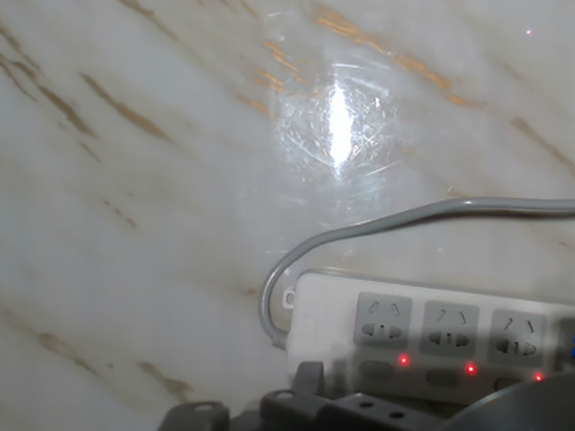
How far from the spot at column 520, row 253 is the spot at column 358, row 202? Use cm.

11.4 cm

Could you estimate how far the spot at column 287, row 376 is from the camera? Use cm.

40.6 cm

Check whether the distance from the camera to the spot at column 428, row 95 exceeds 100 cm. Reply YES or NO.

NO

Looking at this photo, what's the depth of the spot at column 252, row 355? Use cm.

43.3 cm

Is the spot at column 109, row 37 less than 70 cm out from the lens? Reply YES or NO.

YES

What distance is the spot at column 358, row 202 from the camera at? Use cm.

42.6 cm

